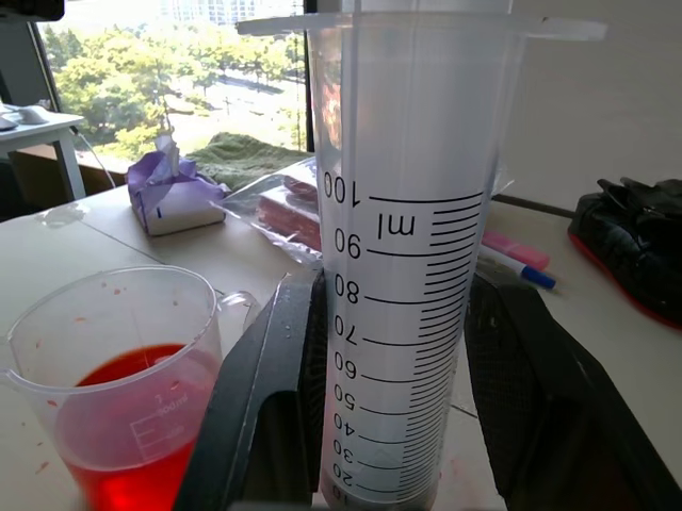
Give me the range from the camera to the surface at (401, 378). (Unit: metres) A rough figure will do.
Approximately 0.09 meters

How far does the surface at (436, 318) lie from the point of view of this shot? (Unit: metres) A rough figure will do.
Approximately 0.08 meters

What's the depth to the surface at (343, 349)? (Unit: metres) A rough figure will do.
Approximately 0.09 meters

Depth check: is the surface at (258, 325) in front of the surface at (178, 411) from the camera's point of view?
Yes

